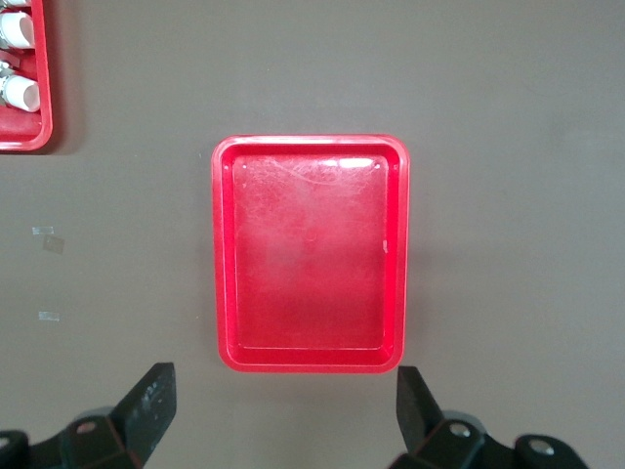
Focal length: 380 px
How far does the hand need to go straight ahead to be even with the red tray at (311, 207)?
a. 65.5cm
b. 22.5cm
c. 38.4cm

c.

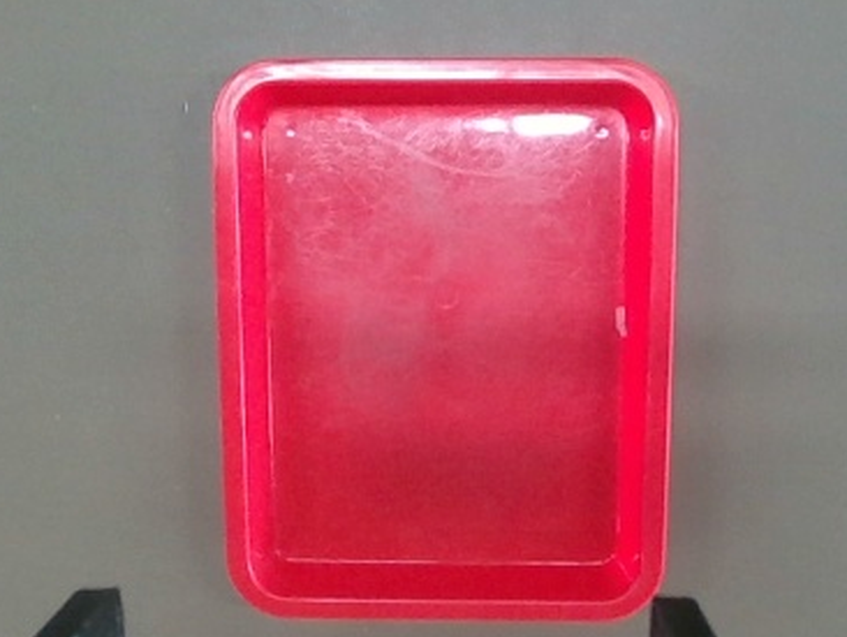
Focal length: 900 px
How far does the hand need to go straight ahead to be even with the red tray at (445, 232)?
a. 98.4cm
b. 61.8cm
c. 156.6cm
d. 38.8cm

d.

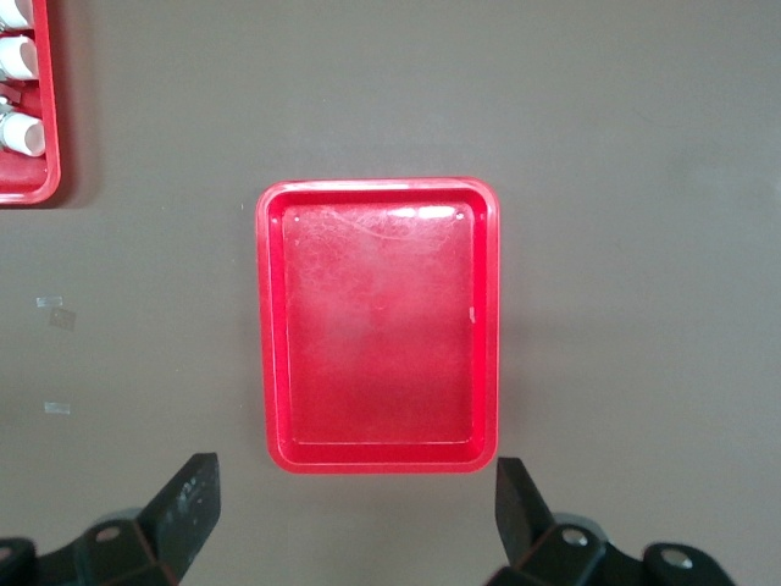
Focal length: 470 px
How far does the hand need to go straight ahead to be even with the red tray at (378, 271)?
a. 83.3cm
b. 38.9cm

b.

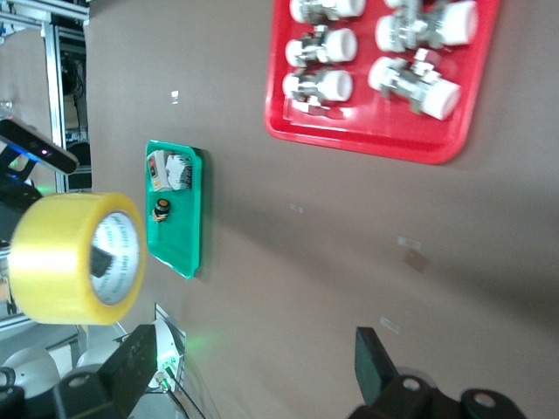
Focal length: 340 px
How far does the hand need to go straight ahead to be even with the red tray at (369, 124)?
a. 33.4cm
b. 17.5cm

a.

